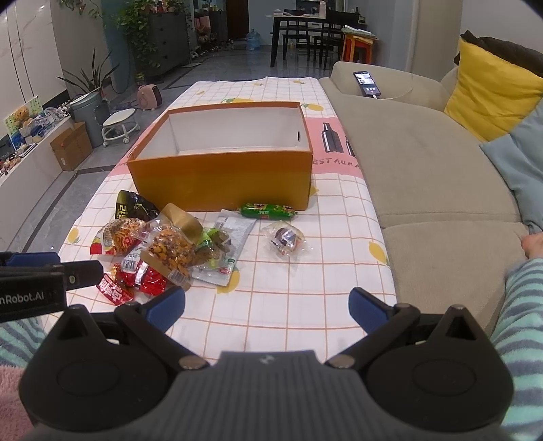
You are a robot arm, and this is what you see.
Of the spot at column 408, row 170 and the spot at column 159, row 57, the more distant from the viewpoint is the spot at column 159, row 57.
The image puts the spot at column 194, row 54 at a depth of three hundred fifty-one centimetres.
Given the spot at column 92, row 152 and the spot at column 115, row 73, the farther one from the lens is the spot at column 115, row 73.
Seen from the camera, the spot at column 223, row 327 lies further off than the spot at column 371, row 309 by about nineteen centimetres.
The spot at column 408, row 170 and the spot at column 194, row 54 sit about four hundred forty-five centimetres from each other.
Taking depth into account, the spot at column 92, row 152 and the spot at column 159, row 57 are one hundred eighty centimetres apart.
